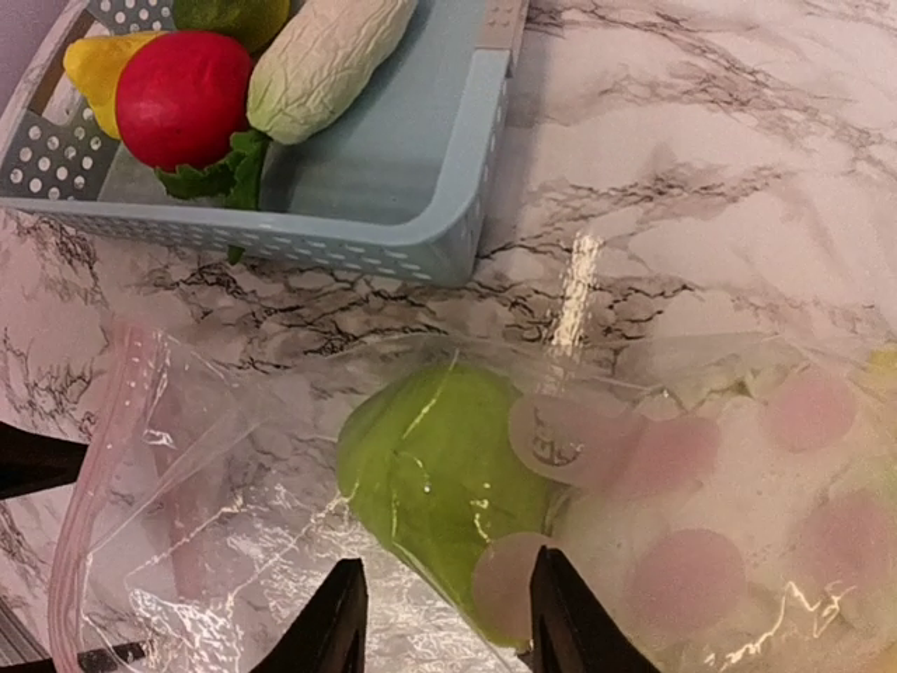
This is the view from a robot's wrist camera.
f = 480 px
At a constant speed, which of the green fruit seen at <430, 476> or the white ridged vegetable seen at <323, 59> would the camera reach sooner if heading straight for it? Answer: the green fruit
To correct an aim that landed on the red fruit seen at <185, 83> when the green fruit seen at <430, 476> was the target, which way in the image should it move, left or right? Answer: right
Would a camera move just long enough to touch the green fruit seen at <430, 476> be too short to touch the white ridged vegetable seen at <323, 59>? Answer: yes
If the red fruit seen at <185, 83> is handed over to where the white ridged vegetable seen at <323, 59> sits, which way does it travel in the image, left or right? Answer: right
Measuring distance in pixels from the image's bottom edge, which of the red fruit seen at <185, 83> or the green fruit seen at <430, 476> is farther? Answer: the red fruit
